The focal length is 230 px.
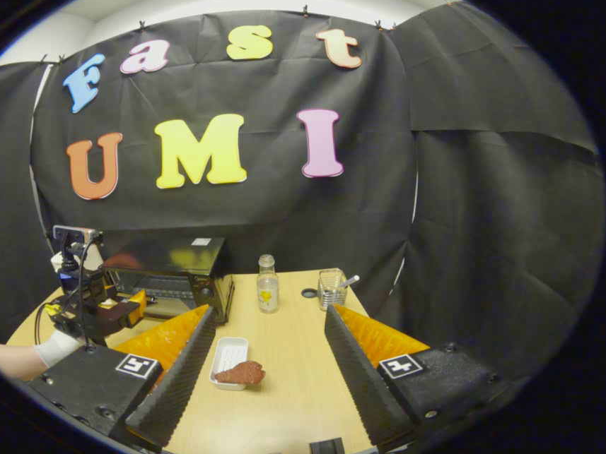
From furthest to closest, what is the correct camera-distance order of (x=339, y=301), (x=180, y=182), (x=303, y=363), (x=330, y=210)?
1. (x=330, y=210)
2. (x=180, y=182)
3. (x=339, y=301)
4. (x=303, y=363)

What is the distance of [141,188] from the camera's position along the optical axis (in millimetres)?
691

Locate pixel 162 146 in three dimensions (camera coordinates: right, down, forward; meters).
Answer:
(-0.514, -0.346, 0.677)

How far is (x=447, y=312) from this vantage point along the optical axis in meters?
0.71

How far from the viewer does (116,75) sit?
49.2cm

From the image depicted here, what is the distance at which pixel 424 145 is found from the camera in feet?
2.63

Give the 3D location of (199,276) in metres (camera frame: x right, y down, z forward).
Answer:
(-0.231, 0.131, 0.467)

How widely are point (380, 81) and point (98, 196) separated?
135.0cm

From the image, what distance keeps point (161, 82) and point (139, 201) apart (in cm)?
56.5

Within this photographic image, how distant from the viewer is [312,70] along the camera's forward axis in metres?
0.72

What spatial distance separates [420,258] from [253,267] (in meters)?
0.73

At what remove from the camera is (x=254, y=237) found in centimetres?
86.7

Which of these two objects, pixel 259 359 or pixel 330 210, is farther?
pixel 330 210

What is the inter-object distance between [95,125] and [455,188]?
4.780 feet

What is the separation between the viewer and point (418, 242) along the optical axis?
913 millimetres

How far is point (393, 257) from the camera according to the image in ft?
3.33

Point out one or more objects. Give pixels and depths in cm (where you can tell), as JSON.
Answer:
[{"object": "small white tray", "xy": [231, 351], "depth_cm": 43.0}, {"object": "glass bottle", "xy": [266, 286]}, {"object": "wire holder", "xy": [334, 289]}]

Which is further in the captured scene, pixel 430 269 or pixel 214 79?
pixel 430 269
